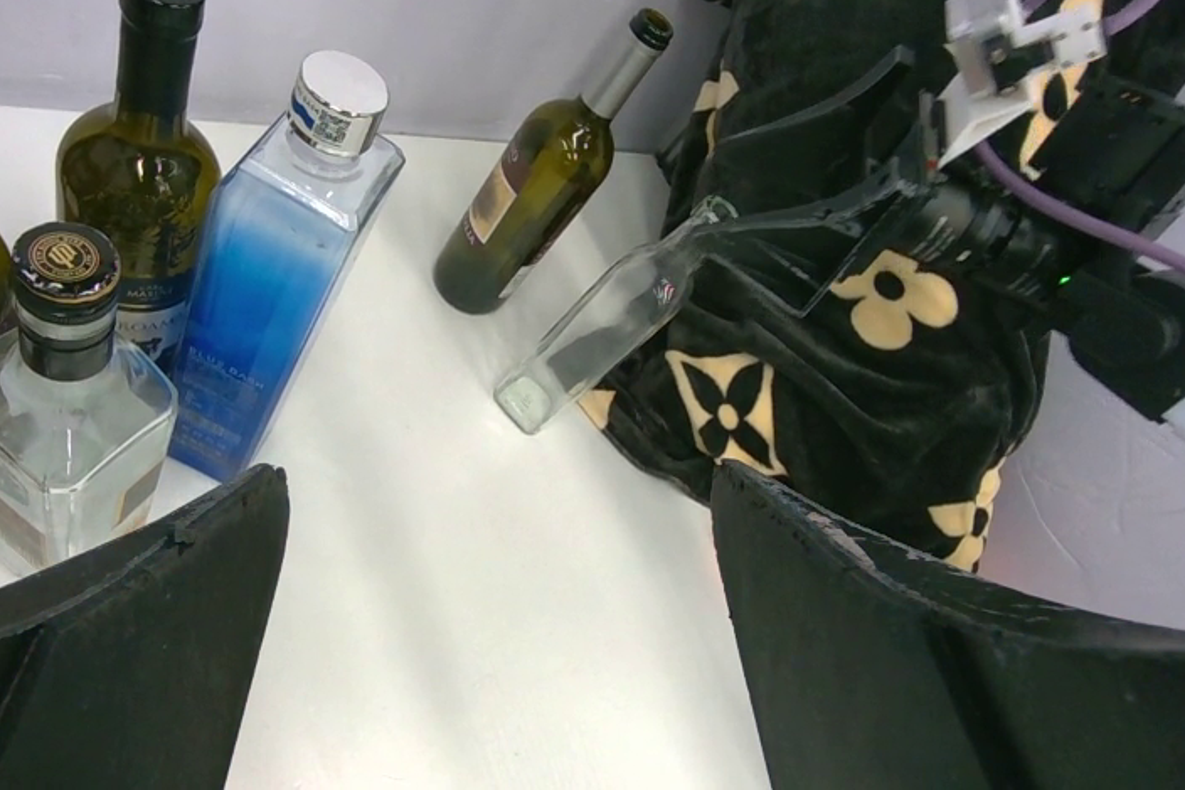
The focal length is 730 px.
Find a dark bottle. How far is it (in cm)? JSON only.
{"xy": [135, 157], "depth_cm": 32.9}
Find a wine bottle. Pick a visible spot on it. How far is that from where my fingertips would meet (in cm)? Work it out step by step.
Where the fingertips would meet: pixel (497, 479), depth ≈ 14.9 cm
Wine bottle: pixel (556, 159), depth ≈ 52.4 cm
Forward = object depth - fingertip depth = 52.4 - 14.9 = 37.5 cm
Right of the fingertips ≈ 3.8 cm
Down from the fingertips ≈ -18.3 cm
Total distance = √(forward² + right² + down²) = √(37.5² + 3.8² + (-18.3)²) = 41.9 cm
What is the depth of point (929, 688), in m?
0.072
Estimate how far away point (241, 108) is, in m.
0.651
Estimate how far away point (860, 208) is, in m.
0.363
